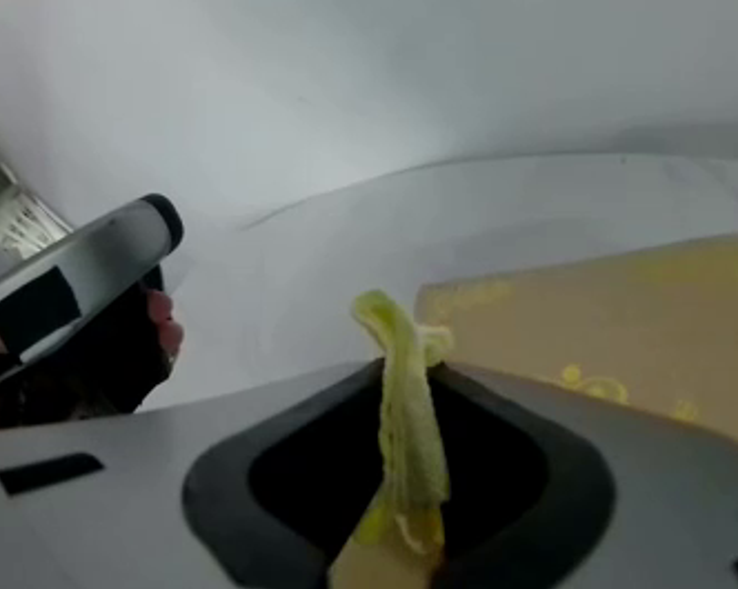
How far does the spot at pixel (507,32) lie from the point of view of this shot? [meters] 0.172
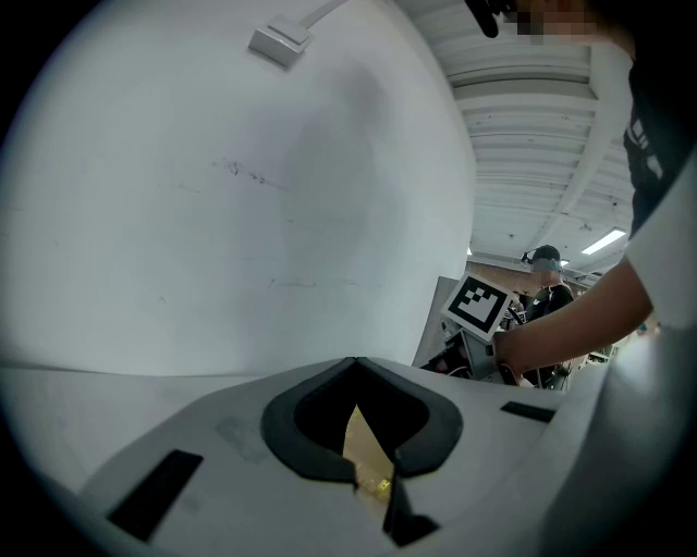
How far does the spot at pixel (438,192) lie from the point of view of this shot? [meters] 0.655
